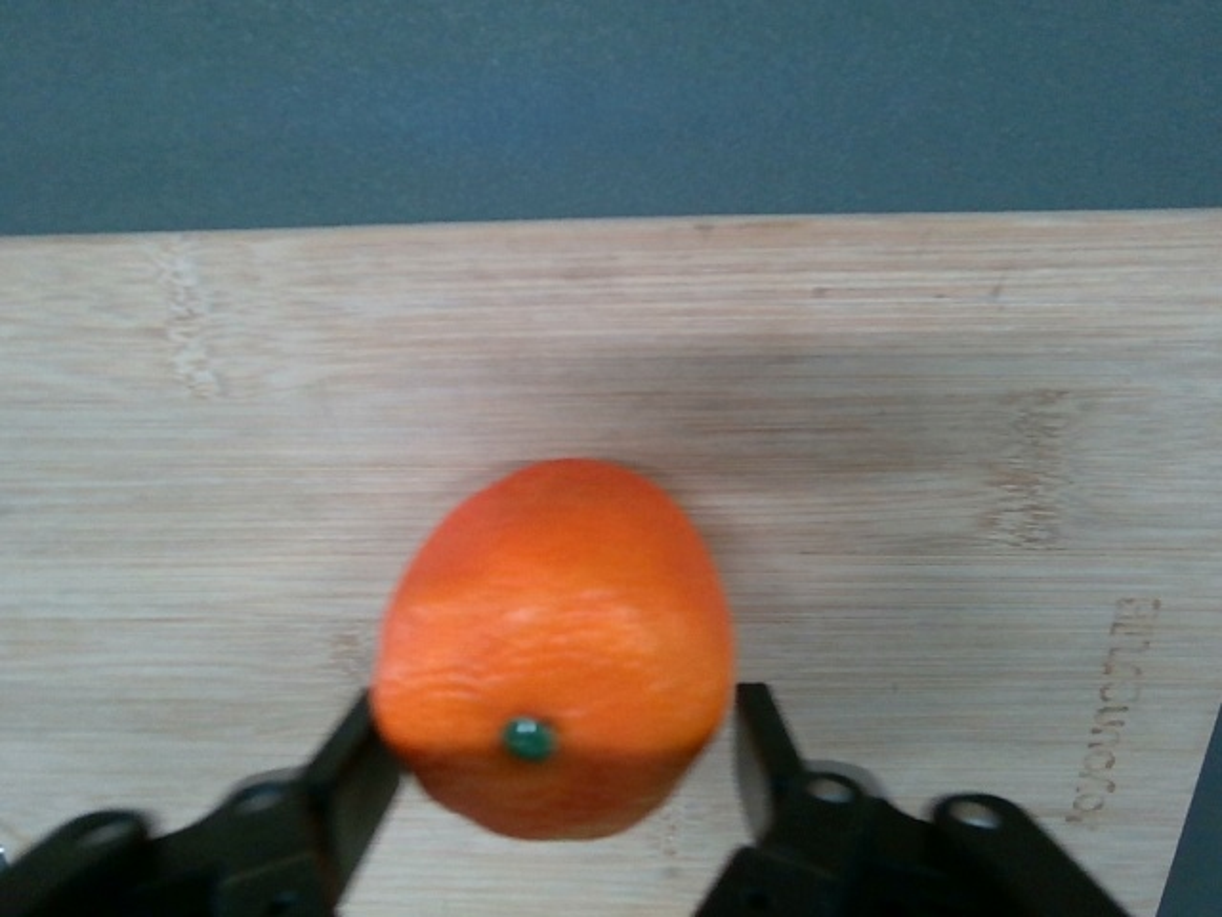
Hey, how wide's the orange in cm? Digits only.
6.0

